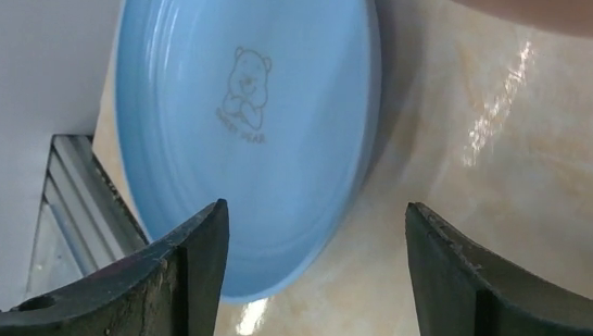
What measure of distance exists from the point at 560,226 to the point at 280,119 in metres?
0.126

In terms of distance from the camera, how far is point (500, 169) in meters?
0.146

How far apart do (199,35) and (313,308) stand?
0.510ft

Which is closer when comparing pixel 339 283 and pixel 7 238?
pixel 339 283

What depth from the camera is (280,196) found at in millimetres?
221

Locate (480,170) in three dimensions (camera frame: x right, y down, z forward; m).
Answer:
(0.061, 0.001, 0.151)

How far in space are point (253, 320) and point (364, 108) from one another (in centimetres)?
14.1

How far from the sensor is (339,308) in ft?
0.666

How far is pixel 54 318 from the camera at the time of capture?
0.215 ft

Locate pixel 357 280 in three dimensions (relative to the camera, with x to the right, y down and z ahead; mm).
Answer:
(26, 46, 194)

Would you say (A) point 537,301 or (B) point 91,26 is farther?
(B) point 91,26

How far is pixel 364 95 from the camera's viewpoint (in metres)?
0.159

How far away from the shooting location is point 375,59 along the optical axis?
158 millimetres

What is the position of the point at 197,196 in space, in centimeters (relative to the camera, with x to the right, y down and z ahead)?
(-5.5, 1.6, 26.9)

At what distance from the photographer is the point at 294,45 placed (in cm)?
20.6

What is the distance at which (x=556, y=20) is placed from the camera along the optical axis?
0.215ft

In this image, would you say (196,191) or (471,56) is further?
(196,191)

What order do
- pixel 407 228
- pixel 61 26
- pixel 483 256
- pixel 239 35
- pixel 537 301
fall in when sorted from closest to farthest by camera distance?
pixel 537 301 < pixel 483 256 < pixel 407 228 < pixel 239 35 < pixel 61 26

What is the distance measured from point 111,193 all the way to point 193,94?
0.162 metres

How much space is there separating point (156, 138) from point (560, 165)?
0.733ft

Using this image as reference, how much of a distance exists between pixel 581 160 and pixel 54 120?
1.464ft

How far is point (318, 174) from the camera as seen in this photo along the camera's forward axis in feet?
0.662

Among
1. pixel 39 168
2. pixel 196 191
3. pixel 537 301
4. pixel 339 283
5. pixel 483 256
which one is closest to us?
pixel 537 301
